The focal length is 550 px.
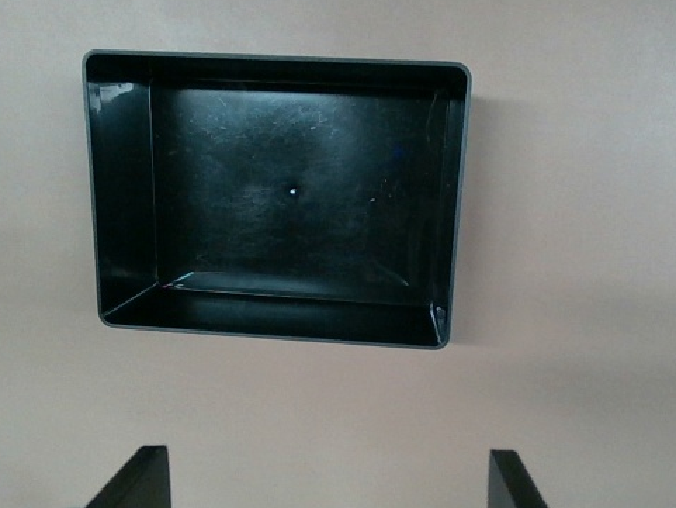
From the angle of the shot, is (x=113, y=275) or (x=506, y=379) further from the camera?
(x=506, y=379)

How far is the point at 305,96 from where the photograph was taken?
0.543m

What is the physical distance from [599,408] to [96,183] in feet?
1.800

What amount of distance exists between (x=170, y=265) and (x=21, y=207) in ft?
0.575

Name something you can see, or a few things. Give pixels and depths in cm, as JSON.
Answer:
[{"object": "empty black box", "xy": [128, 179], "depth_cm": 54.1}]

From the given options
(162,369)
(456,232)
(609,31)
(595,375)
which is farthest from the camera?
(162,369)

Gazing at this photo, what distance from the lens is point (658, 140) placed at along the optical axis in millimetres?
506

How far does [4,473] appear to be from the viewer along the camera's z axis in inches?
26.69

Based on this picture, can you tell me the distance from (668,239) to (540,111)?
18.2cm

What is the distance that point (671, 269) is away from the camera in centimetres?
52.6

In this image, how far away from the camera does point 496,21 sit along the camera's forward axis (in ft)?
1.664

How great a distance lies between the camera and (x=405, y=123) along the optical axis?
53.4 cm

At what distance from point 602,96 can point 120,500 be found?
52.9 centimetres

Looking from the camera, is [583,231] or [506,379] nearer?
[583,231]

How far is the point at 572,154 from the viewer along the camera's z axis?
0.519 m

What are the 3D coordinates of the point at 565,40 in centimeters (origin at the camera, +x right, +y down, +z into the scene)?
(21.5, -20.1, 50.1)

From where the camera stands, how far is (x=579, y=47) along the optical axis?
501mm

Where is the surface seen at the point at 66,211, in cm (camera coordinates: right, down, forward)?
(-29.2, -4.5, 60.4)
